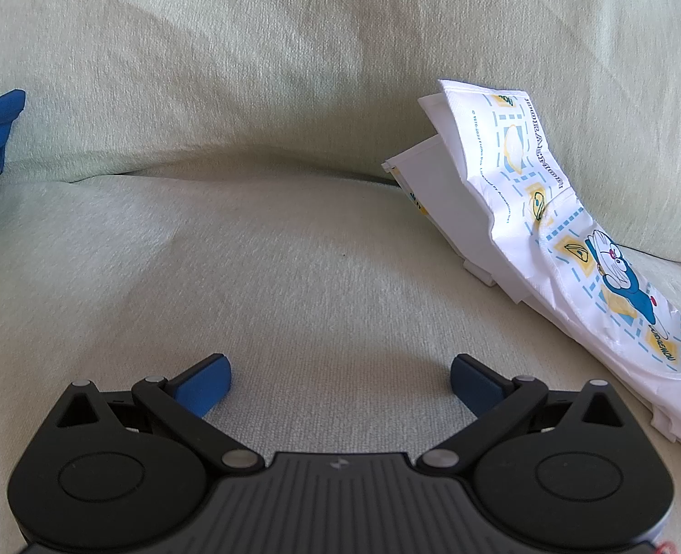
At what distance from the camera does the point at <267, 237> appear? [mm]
Approx. 195 mm

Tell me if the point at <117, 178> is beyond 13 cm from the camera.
Yes

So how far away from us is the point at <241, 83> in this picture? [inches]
Approx. 9 in

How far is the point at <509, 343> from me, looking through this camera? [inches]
Approx. 6 in

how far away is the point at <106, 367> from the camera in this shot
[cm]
Approx. 11 cm

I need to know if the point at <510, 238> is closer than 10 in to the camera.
Yes

